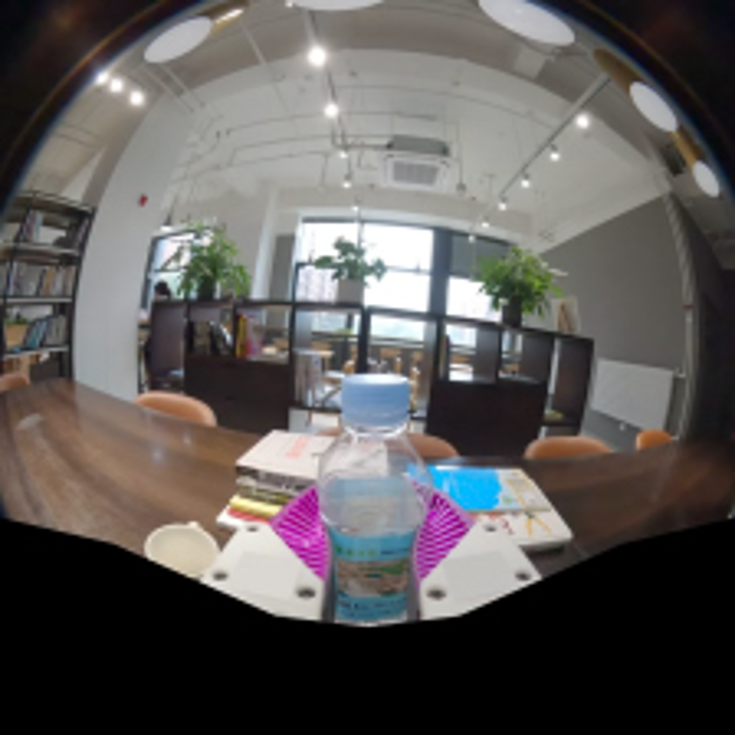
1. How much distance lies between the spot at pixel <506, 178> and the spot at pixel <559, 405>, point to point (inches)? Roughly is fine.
It's about 170 inches.
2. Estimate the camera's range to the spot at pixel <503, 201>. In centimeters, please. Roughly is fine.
It's roughly 301 centimeters from the lens.
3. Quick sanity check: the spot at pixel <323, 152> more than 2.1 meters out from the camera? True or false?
True
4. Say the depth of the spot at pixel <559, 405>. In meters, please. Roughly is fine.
The camera is 1.81 meters from the spot at pixel <559, 405>.
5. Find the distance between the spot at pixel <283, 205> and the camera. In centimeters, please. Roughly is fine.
I'd estimate 552 centimeters.
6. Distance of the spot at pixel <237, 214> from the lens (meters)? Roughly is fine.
Depth: 5.19 meters.
